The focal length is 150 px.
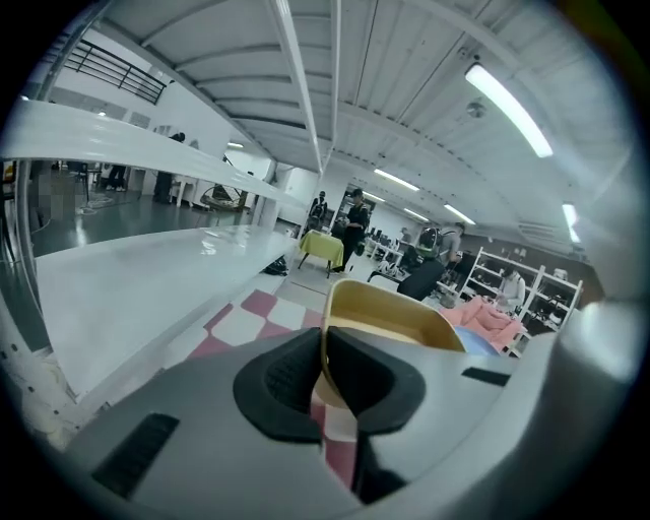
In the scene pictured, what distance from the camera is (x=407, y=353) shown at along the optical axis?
2.61 inches

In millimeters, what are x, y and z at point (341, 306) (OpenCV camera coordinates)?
(20, 55, 154)

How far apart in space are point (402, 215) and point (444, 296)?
3.054 meters

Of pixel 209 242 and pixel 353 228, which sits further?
pixel 353 228

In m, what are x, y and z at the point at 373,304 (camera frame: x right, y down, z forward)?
(0.056, 0.055, 0.159)

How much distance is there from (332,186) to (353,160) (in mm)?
1289

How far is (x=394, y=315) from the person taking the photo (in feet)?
0.538

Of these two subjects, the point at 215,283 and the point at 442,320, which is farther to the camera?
the point at 215,283

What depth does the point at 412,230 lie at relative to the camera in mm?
5159

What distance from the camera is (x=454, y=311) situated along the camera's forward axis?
122.3cm

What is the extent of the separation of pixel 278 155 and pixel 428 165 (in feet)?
10.224

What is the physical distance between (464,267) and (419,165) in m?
3.399

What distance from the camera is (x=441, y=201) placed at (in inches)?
152.18

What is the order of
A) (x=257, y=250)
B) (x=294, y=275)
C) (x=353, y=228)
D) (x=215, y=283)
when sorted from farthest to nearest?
(x=353, y=228), (x=294, y=275), (x=257, y=250), (x=215, y=283)

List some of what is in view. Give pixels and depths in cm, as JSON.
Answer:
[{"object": "container", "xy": [395, 316], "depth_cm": 16.4}]

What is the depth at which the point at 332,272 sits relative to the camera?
2.933m

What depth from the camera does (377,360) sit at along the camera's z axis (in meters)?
0.065

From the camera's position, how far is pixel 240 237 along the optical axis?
3.612ft
